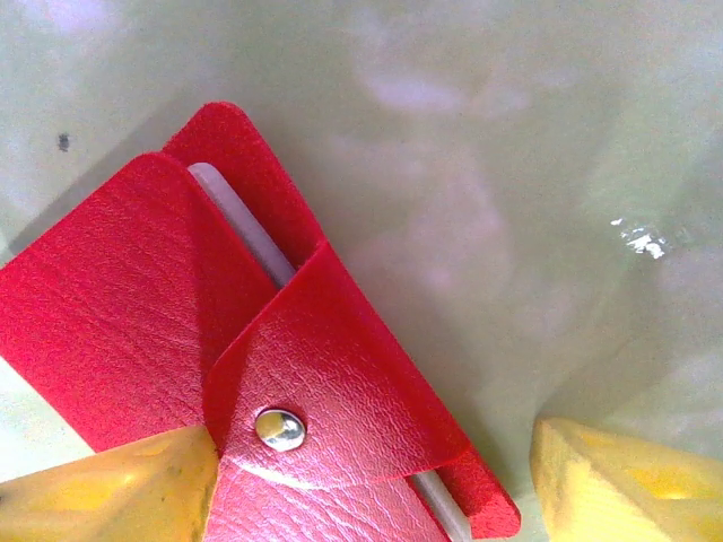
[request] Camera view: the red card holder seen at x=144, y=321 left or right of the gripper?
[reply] Left.
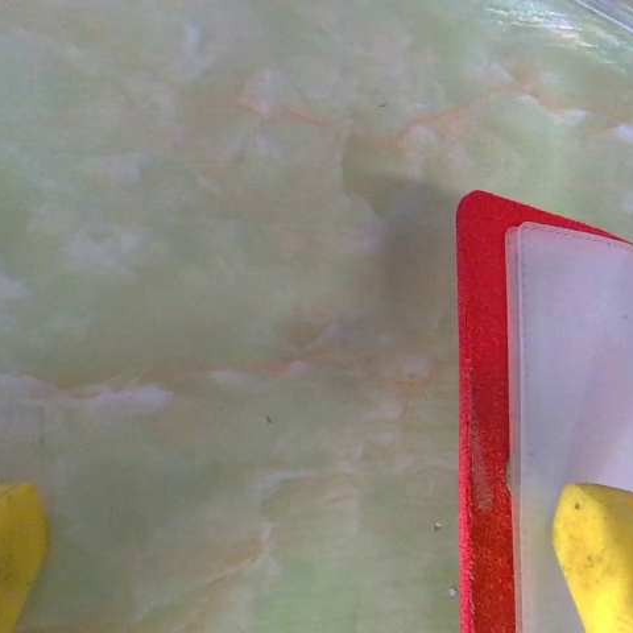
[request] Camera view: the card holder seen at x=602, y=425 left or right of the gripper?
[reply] Right.
